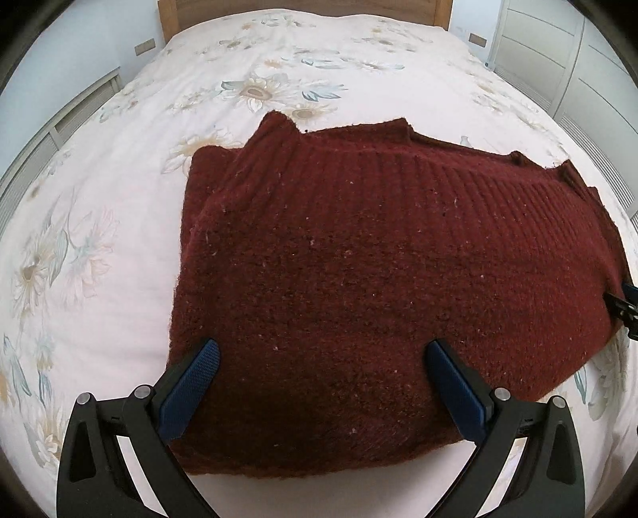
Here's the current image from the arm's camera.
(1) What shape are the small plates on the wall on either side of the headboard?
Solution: They are small rectangles.
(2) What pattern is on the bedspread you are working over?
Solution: It has a pattern of pale flowers and bluish-green leaves on a white background.
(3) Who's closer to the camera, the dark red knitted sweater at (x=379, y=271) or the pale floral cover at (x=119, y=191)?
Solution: The dark red knitted sweater
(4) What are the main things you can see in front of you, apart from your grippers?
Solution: A knitted garment, a bed with a headboard, wall outlets or switches and cabinet doors.
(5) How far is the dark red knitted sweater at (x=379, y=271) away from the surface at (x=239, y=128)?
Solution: 22.1 centimetres
